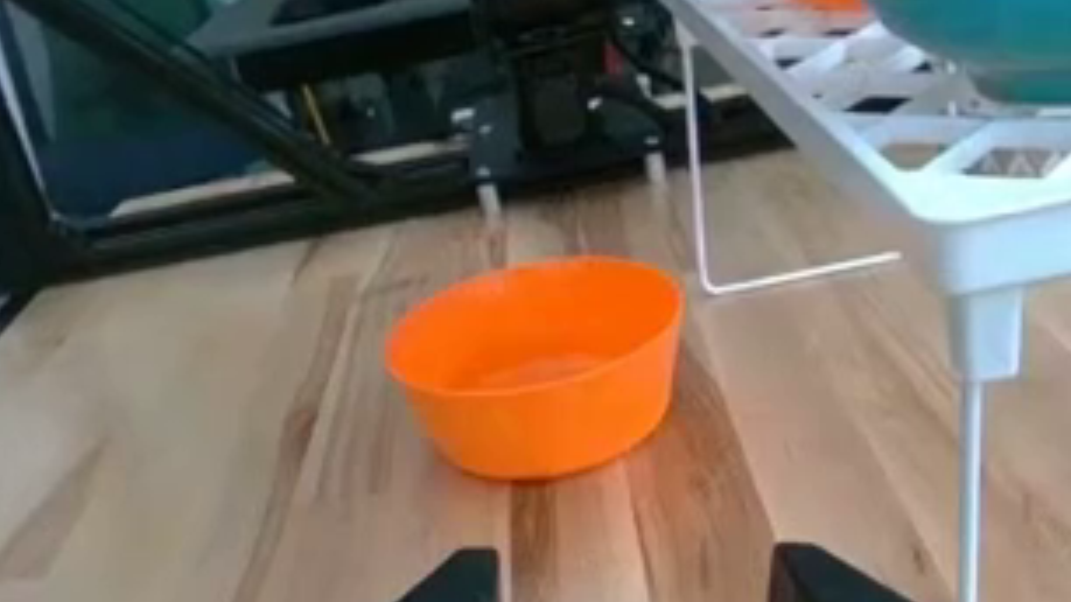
Tell me the width of the orange bowl at [582, 393] in the real world. Measure in cm. Format: JSON
=> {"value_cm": 10.1}
What is the depth value of the orange bowl at [582, 393] in cm? Format: JSON
=> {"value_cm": 40.5}
